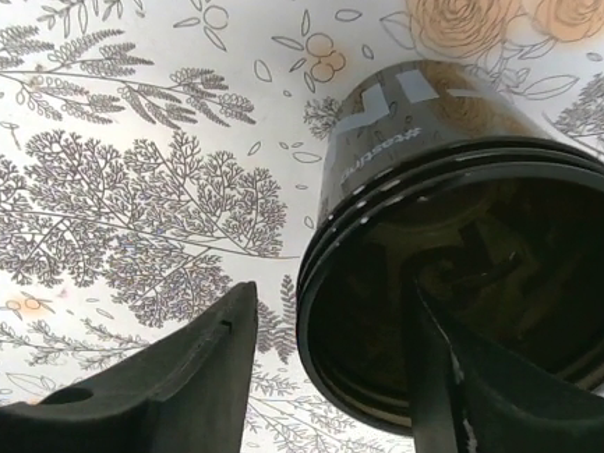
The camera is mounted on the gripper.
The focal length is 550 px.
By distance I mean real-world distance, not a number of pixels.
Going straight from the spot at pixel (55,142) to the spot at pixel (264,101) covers eight centimetres.
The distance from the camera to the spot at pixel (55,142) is twenty-two centimetres.
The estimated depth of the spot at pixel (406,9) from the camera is nineteen centimetres.
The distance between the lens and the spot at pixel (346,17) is nineteen centimetres.
